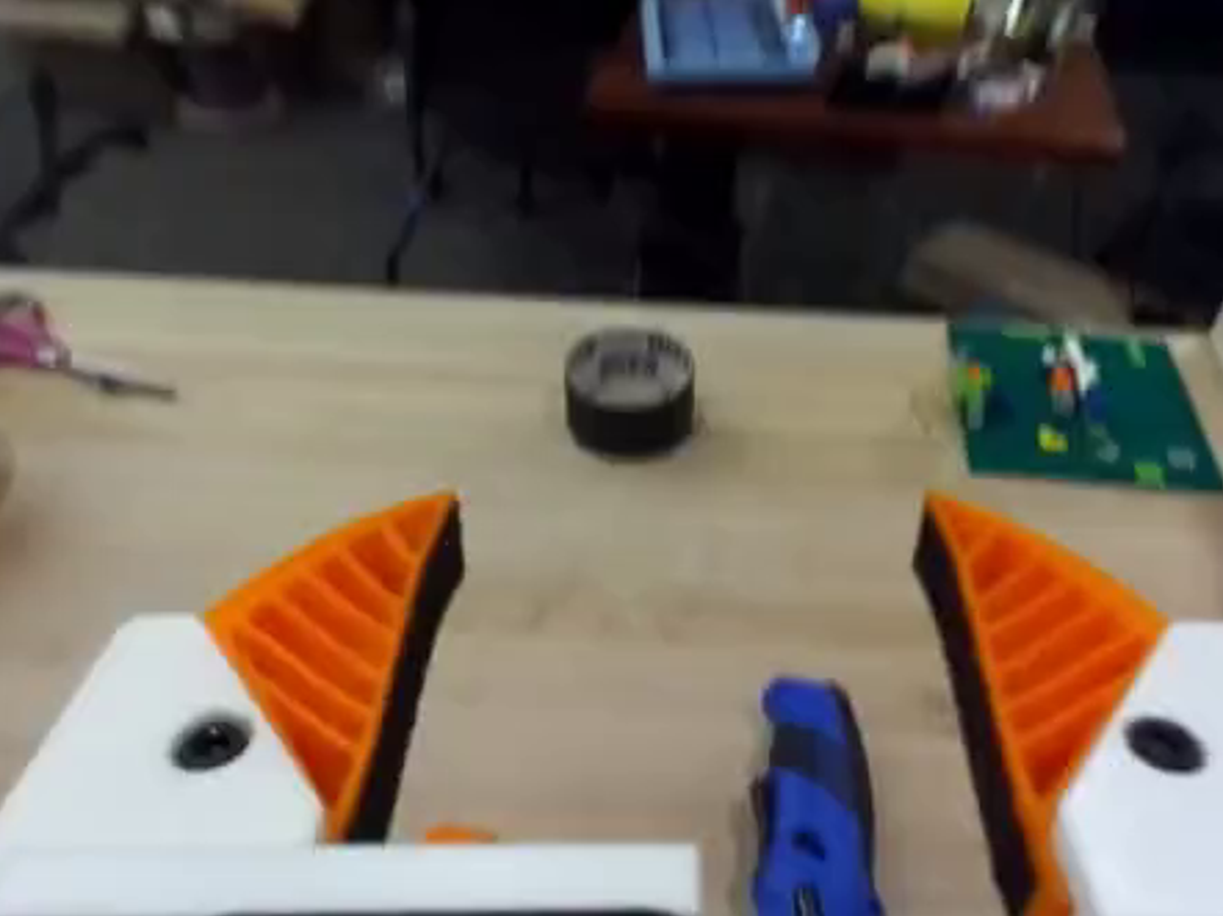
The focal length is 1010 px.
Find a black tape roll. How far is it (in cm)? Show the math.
Position in the image: (632, 369)
Edge pixels: (565, 392), (693, 392)
Span in pixels = 693 - 565 = 128 px
Real span ≈ 7.8 cm
Distance from the camera = focal length × real span / span in pixels = 1010 × 7.8 / 128 = 61.5 cm
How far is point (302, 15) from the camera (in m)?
2.800
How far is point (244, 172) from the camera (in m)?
2.600
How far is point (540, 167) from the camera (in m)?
1.933
